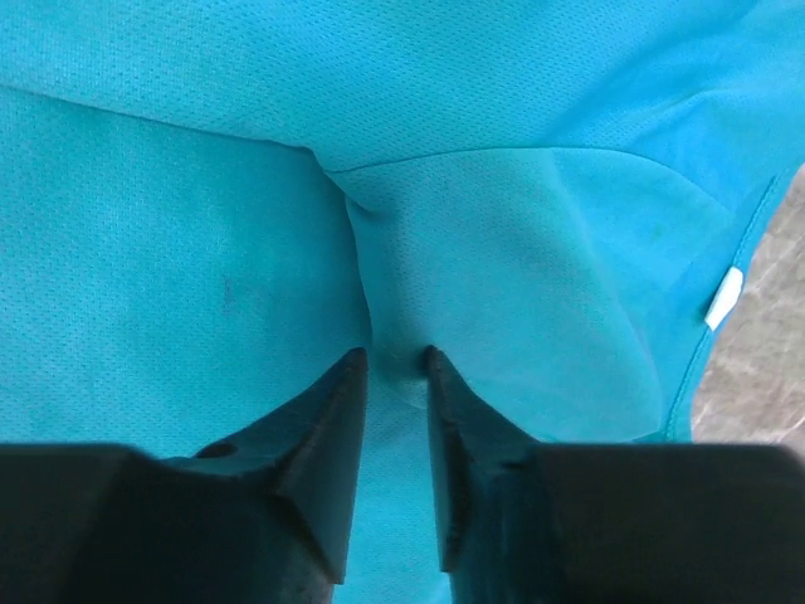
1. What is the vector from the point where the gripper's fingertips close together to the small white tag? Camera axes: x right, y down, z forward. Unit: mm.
(148, -20, 74)
